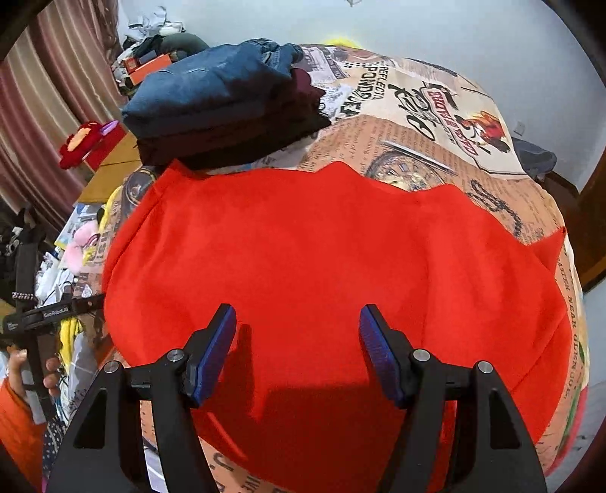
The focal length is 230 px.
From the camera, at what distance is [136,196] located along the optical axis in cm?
32.3

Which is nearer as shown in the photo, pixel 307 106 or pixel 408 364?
pixel 408 364

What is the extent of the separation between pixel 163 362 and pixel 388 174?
28.8 centimetres

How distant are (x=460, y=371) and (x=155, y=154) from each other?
418 millimetres

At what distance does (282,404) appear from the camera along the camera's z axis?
116 millimetres

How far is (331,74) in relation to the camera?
486 millimetres

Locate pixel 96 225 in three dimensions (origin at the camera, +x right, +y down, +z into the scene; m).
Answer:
(-0.584, -0.074, 0.495)

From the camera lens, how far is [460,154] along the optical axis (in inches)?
11.72

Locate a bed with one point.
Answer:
(435, 125)

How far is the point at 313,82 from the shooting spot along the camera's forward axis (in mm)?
471

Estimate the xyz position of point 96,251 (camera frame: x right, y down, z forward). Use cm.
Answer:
(-38.8, 0.1, 33.3)

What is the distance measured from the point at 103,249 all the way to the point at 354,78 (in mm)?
682

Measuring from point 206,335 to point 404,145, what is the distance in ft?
1.100

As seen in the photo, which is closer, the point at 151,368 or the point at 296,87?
the point at 151,368

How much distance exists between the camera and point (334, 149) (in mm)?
300

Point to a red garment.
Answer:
(325, 273)

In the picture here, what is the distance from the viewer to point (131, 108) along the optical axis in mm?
213

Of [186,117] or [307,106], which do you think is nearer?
[186,117]

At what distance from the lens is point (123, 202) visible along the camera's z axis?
325 mm
